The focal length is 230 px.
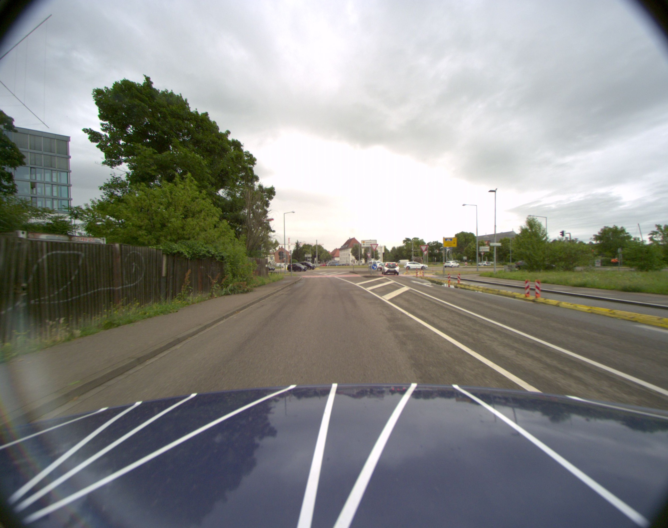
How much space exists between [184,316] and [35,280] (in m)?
3.31

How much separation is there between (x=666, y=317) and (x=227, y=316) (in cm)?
1281

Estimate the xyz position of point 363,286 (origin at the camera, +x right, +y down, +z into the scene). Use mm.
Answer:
(1917, 1334, 15764)

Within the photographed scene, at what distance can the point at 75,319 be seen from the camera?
5127 mm

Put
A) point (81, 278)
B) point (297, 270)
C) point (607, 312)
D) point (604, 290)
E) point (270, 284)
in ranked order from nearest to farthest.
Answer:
point (81, 278), point (607, 312), point (604, 290), point (270, 284), point (297, 270)

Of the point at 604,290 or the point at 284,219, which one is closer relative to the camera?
the point at 604,290

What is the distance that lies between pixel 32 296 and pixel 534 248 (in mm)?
34412

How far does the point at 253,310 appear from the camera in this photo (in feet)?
28.3

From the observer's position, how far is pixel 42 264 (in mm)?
4581

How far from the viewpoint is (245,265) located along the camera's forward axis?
1337cm

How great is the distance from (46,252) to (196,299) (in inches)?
214

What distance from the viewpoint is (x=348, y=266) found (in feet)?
182

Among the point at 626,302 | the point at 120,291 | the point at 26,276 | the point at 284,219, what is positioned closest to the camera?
the point at 26,276

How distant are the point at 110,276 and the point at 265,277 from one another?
14310 mm

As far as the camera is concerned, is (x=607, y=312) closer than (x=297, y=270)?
Yes

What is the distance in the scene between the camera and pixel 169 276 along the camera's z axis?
820 centimetres

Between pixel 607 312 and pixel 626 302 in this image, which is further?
pixel 626 302

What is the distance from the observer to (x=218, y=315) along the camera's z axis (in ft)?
24.5

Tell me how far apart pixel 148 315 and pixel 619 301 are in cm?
1616

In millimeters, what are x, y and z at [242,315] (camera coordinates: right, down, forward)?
(-3074, 1642, 7806)

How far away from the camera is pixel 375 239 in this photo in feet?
91.4

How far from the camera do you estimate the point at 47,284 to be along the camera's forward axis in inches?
183

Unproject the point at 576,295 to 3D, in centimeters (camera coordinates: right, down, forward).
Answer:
(1066, 127, 1037)
